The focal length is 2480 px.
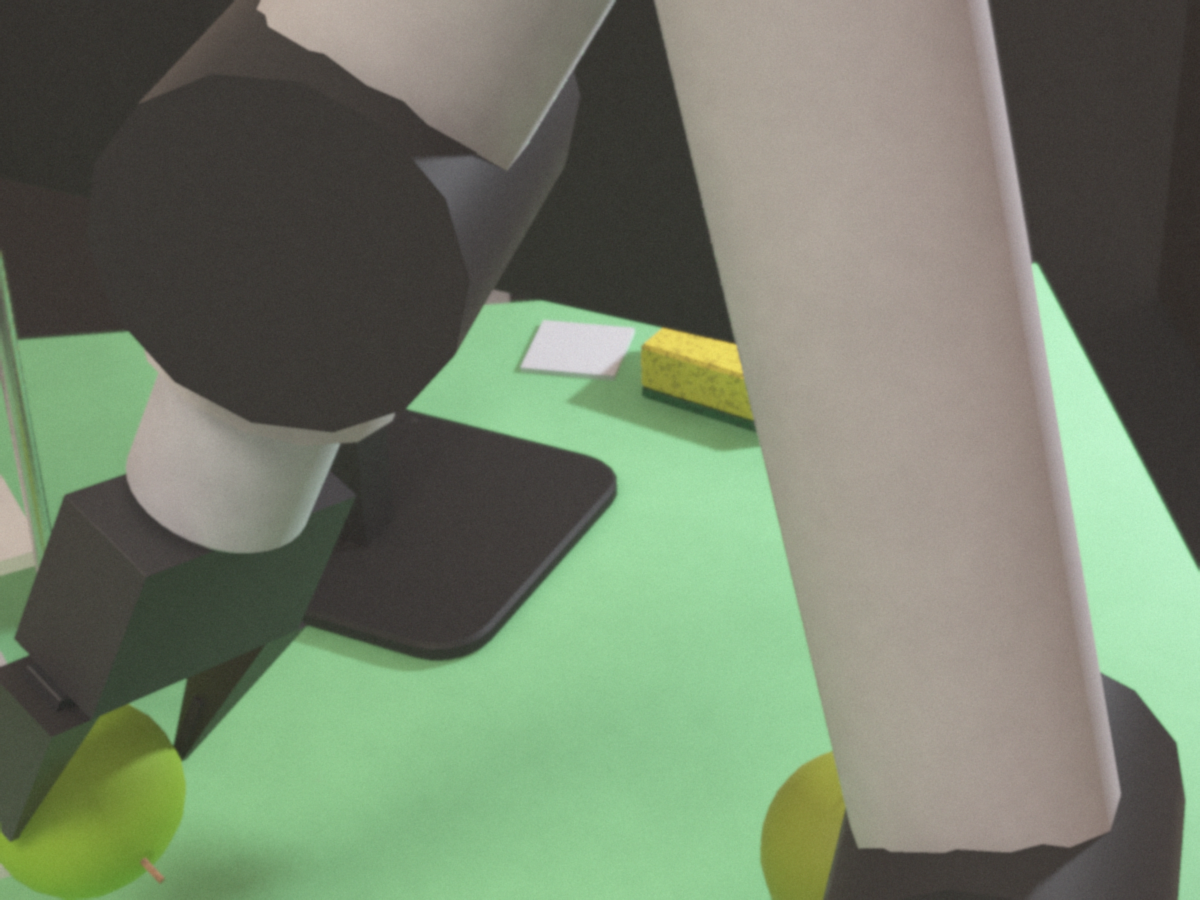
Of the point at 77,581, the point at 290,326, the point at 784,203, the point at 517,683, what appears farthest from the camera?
the point at 517,683

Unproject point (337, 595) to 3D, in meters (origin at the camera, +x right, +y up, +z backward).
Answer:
(-0.119, -0.066, -1.125)

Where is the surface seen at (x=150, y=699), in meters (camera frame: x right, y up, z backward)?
(-0.196, -0.109, -1.081)

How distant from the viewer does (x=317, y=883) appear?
979mm

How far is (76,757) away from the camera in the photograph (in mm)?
822

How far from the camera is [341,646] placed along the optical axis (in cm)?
110.9

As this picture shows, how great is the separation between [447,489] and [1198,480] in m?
1.833

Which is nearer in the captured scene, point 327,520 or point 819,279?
point 819,279

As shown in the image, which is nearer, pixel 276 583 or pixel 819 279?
pixel 819 279

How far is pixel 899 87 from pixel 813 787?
1.241ft

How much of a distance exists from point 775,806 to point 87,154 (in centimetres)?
46.4

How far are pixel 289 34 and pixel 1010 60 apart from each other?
333.4 cm

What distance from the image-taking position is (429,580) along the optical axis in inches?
44.58

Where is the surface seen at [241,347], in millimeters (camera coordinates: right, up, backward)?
(-97, 28, -673)

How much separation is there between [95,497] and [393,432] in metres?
0.495

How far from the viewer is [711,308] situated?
1028 mm

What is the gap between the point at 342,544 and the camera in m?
1.159

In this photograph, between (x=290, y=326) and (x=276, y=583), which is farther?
(x=276, y=583)

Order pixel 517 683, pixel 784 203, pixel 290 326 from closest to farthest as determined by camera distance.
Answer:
1. pixel 784 203
2. pixel 290 326
3. pixel 517 683

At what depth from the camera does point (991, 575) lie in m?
0.670

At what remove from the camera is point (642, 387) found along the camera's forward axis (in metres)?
1.278

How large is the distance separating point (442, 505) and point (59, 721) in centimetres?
43.1

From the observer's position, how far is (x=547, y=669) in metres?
1.090
